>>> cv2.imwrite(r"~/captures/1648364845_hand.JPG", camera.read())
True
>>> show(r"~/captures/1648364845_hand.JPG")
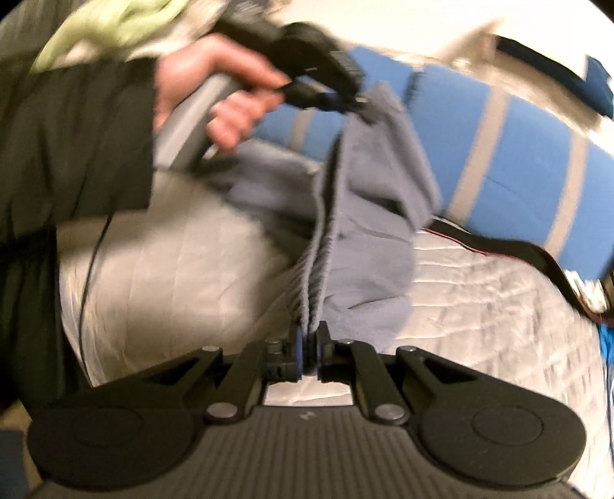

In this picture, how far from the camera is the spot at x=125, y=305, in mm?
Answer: Estimated at 227 millimeters.
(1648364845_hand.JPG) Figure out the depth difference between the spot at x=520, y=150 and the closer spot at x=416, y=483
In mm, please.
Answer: The spot at x=520, y=150 sits 380 millimeters further back.
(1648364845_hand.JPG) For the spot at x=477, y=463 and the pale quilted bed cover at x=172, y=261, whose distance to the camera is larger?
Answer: The pale quilted bed cover at x=172, y=261 is the farther one.
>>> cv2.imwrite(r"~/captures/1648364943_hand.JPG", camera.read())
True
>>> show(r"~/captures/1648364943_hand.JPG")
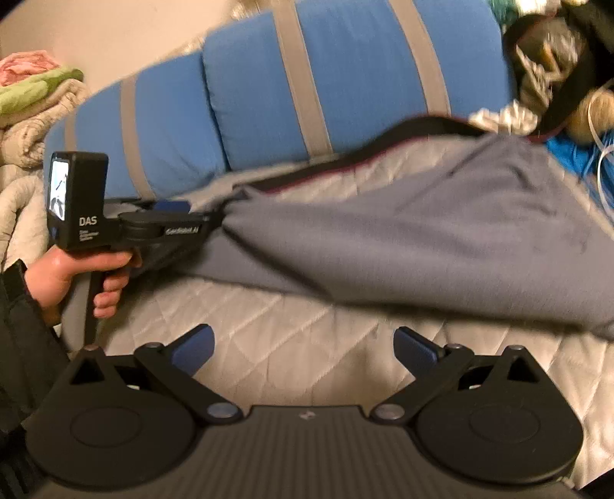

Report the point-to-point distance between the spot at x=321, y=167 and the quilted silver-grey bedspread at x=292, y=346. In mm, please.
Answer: Around 317 millimeters.
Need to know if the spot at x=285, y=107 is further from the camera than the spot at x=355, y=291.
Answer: yep
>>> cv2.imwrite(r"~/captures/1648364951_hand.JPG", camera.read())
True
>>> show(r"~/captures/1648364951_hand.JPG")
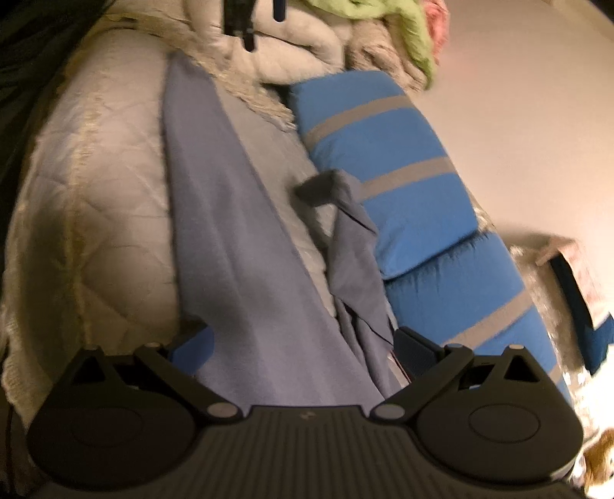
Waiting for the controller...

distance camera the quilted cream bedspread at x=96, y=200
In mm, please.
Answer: 147 millimeters or so.
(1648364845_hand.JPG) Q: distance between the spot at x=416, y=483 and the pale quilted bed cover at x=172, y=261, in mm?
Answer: approx 298 millimeters
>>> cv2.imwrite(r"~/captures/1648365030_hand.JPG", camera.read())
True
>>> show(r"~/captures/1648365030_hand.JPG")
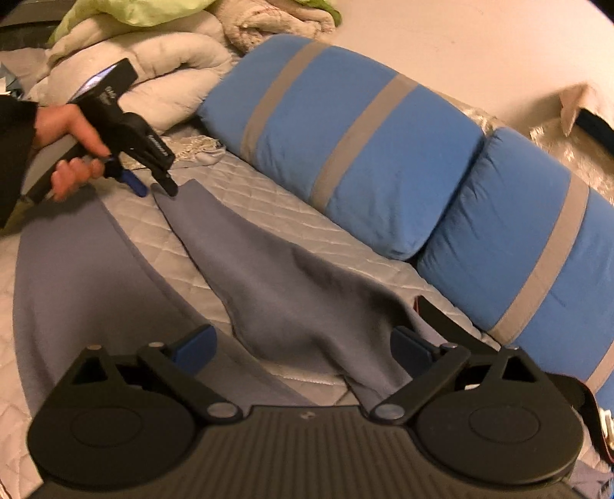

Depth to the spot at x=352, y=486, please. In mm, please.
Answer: Roughly 35 millimeters from the viewpoint.
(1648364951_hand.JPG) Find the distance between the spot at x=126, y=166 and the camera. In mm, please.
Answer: Estimated at 177 millimeters.
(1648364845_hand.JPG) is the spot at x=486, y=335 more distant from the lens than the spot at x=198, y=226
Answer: nope
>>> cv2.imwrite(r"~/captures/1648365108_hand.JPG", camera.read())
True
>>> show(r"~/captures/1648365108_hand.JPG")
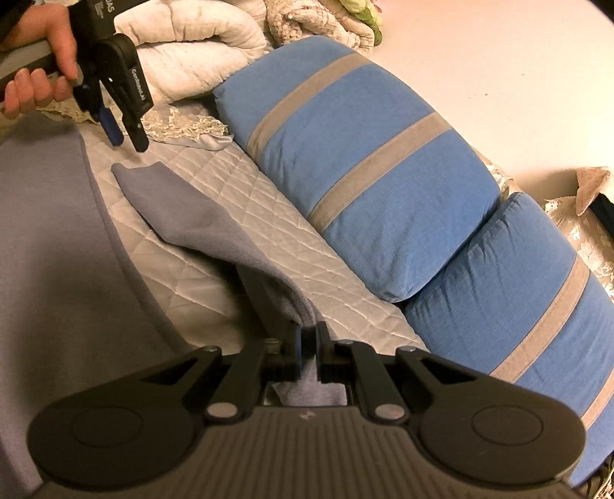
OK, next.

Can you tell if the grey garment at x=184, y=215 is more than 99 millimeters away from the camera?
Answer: yep
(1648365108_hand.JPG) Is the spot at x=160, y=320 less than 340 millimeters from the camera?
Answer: yep
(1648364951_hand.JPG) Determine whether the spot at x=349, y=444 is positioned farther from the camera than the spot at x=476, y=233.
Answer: nope
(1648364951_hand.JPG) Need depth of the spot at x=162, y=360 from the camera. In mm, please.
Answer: That's 74 millimeters.
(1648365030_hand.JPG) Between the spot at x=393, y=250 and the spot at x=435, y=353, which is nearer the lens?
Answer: The spot at x=435, y=353, I think.
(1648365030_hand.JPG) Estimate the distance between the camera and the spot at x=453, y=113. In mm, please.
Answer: 432 millimeters from the camera.
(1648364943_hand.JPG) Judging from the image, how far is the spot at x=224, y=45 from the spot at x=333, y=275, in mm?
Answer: roughly 509 millimeters
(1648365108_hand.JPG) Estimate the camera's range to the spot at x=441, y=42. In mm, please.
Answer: Around 675 millimeters.
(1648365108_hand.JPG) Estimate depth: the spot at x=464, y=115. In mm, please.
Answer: Estimated at 681 millimeters.
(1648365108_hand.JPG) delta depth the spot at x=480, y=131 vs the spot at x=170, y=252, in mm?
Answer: I'd say 427 millimeters.
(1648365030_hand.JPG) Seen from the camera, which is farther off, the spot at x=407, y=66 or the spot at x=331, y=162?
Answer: The spot at x=407, y=66 sits farther back.
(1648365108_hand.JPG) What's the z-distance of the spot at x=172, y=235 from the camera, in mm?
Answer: The spot at x=172, y=235 sits about 236 millimeters away.
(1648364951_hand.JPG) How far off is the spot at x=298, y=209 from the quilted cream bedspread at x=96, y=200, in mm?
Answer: approx 327 millimeters
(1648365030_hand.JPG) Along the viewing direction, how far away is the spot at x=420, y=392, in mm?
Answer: Looks like 61 millimeters.
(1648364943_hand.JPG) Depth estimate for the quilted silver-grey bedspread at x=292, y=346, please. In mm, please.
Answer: 218 millimeters.
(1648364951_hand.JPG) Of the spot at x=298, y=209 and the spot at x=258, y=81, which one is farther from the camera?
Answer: The spot at x=258, y=81, I'd say.
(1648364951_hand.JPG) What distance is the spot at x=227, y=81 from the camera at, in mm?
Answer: About 473 millimeters.
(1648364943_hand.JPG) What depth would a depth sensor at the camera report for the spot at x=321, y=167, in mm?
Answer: 445 millimeters, roughly.
